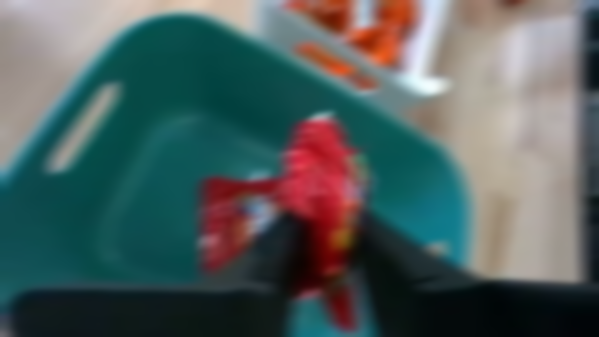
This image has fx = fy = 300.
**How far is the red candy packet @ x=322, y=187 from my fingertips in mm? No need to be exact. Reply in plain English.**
I'd put it at 22mm.

